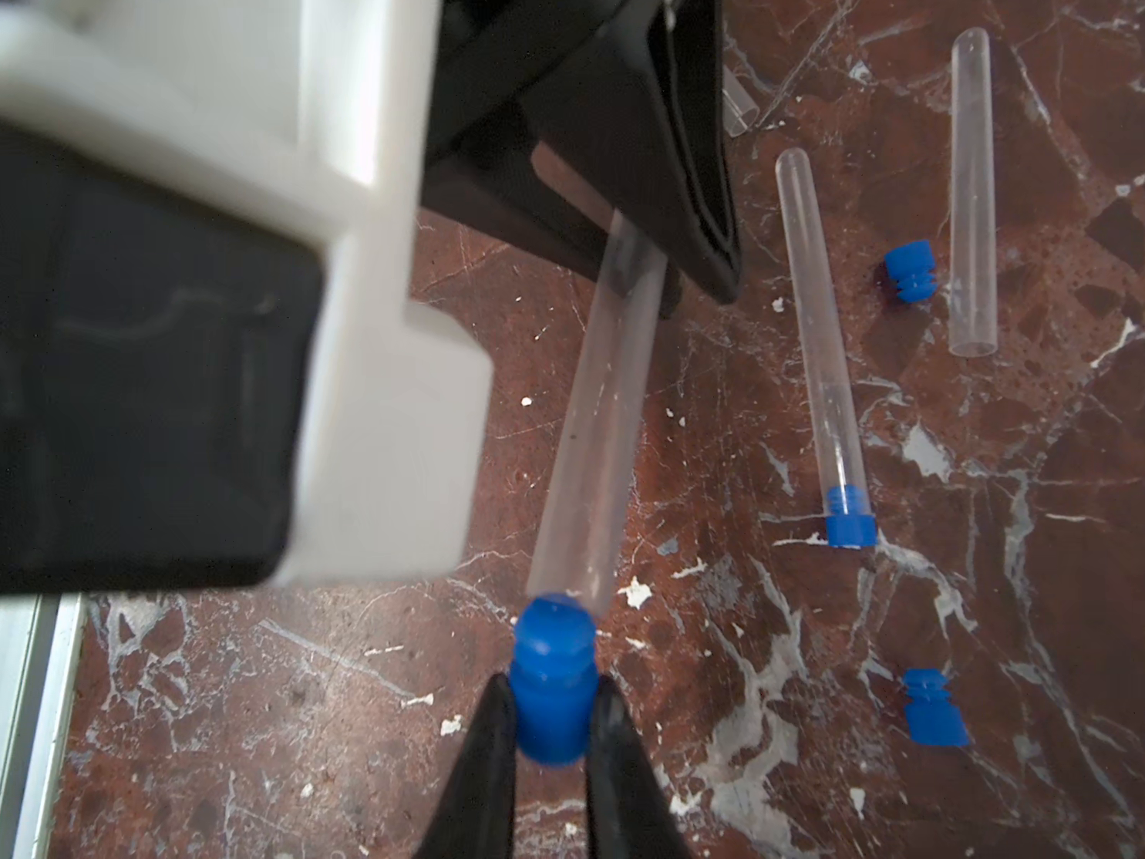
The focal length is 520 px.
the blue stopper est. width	0.6 inches.
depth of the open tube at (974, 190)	8.8 inches.
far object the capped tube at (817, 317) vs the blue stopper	The capped tube.
